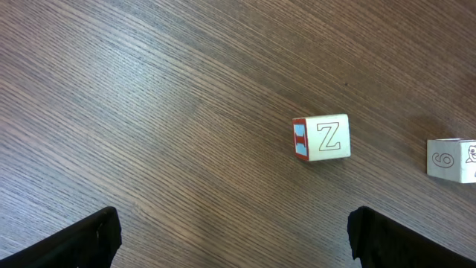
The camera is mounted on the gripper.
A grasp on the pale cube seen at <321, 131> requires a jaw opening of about 3.7cm.
